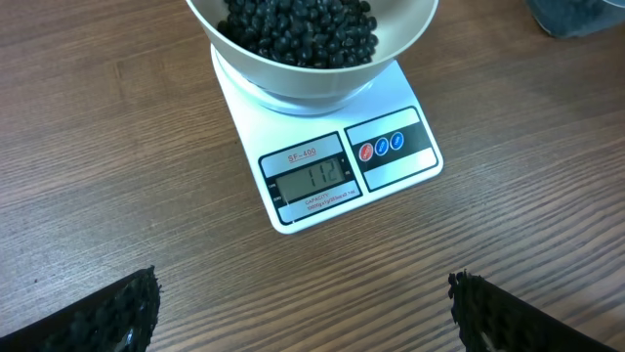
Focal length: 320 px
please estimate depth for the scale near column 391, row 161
258 mm
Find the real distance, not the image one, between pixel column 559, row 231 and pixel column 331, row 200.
210 mm
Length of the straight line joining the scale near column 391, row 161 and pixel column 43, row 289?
271 mm
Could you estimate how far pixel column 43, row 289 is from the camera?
219 mm
